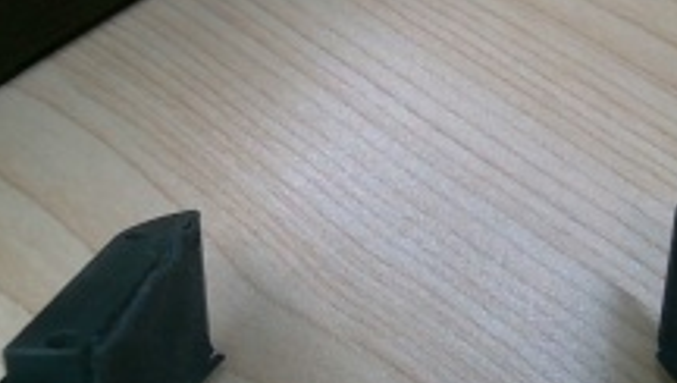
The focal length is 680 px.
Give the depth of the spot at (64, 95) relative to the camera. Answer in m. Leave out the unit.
0.132
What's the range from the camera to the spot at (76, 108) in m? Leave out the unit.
0.130
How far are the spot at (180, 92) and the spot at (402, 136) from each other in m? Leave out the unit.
0.043
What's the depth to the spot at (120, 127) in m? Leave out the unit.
0.127
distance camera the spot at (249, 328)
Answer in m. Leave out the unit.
0.106
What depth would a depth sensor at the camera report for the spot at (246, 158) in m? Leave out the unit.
0.122
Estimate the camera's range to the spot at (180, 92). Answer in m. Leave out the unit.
0.131
